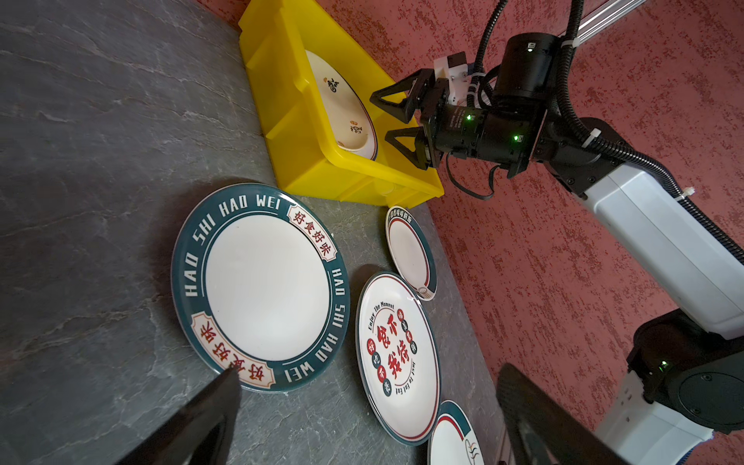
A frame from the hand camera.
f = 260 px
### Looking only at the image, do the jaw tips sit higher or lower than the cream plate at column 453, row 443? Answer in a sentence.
The jaw tips are higher in the image.

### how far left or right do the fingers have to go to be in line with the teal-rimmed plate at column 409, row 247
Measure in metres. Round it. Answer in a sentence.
In the left-right direction, the teal-rimmed plate at column 409, row 247 is displaced from the claw by 0.08 m right.

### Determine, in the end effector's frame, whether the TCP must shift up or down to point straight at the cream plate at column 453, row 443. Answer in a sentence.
To aim directly at the cream plate at column 453, row 443, the end effector must shift, in its own frame, down.

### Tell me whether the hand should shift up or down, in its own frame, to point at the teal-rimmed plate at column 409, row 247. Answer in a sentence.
In the tool frame, pointing straight at the teal-rimmed plate at column 409, row 247 requires the gripper to move down.

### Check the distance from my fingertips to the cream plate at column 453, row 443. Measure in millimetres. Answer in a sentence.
The gap between the jaw tips and the cream plate at column 453, row 443 is about 422 mm.

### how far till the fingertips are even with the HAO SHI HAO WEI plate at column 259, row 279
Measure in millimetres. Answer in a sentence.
Projected onto the approach axis, the distance from the fingertips to the HAO SHI HAO WEI plate at column 259, row 279 comes to 136 mm.

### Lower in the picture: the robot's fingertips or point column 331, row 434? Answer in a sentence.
In the picture, point column 331, row 434 appears lower than the robot's fingertips.

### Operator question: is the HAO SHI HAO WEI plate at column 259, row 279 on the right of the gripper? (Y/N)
N

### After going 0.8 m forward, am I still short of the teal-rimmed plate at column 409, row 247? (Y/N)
N

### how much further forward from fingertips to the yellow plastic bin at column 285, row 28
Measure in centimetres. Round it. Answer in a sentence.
The along-axis distance from the fingertips to the yellow plastic bin at column 285, row 28 works out to 27 cm.

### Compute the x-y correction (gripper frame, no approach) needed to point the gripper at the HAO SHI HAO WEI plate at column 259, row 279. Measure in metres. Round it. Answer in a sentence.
In the end effector's frame, pointing the fingers straight at the HAO SHI HAO WEI plate at column 259, row 279 calls for a shift of 0.10 m left and 0.06 m down.

